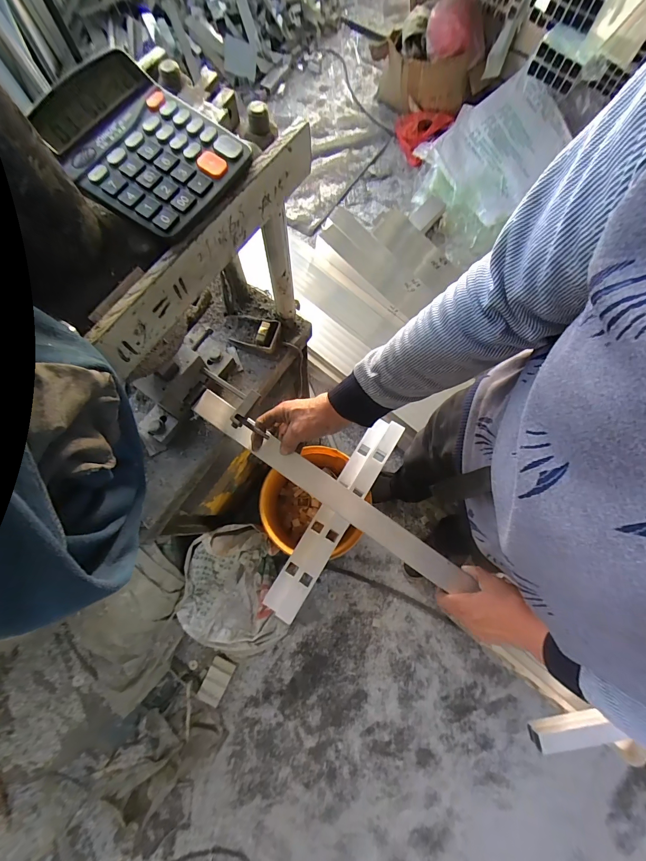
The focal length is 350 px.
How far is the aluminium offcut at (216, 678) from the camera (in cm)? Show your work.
Opposite edges: (227, 659), (205, 703)
Real span ≈ 15.8 cm
Span in pixels = √((227 - 205)² + (703 - 659)²) = 49 px
Distance from the camera = focal length · real span / span in pixels = 350 · 15.8 / 49 = 112.9 cm
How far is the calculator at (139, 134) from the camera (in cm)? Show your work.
Opposite edges: (53, 86), (215, 206)
Real span ≈ 16.5 cm
Span in pixels = √((215 - 53)² + (206 - 86)²) = 202 px
Distance from the camera = focal length · real span / span in pixels = 350 · 16.5 / 202 = 28.6 cm
